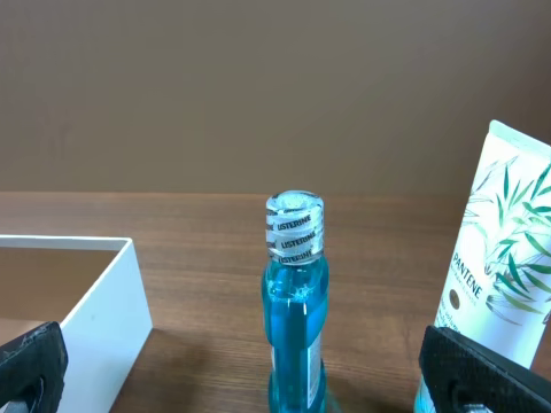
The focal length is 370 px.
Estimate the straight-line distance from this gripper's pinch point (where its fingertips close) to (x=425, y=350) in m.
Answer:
0.044

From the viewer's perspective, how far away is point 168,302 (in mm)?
394

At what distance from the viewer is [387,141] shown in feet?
1.876

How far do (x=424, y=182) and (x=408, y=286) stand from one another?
24.0cm

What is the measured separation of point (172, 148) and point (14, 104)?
287 mm

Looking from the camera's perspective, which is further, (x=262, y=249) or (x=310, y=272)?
(x=262, y=249)

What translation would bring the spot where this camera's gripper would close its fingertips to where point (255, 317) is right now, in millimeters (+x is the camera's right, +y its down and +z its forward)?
(-14, 76, 275)

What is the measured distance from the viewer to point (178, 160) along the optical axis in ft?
2.047

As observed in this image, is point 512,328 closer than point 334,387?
Yes

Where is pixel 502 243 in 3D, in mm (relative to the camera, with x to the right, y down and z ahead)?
(99, 16, 168)

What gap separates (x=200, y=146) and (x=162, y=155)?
0.233 ft

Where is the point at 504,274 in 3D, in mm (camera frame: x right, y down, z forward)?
(99, 30, 166)

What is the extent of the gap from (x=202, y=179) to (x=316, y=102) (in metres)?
0.229

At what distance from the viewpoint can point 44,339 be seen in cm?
8.1

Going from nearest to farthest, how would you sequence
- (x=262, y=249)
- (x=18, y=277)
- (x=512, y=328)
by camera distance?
(x=512, y=328)
(x=18, y=277)
(x=262, y=249)

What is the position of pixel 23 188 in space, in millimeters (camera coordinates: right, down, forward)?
(-488, -35, 688)

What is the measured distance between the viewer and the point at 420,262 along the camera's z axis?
449 millimetres

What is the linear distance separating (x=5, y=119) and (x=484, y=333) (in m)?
0.758

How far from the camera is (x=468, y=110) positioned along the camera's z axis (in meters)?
0.539

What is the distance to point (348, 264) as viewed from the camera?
44.8 cm

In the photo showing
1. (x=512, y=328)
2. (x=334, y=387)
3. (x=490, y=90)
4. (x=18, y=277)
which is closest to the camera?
(x=512, y=328)

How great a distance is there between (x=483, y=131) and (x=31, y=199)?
0.762 metres

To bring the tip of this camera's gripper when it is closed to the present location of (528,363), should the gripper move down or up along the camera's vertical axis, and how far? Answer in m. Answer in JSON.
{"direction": "down", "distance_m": 0.039}

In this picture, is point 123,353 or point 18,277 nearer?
point 123,353

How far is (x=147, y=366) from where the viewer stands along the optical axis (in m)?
0.317

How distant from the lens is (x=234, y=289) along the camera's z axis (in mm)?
410

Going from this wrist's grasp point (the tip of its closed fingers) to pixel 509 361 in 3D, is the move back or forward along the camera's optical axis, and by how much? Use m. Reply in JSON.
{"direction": "back", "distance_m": 0.020}
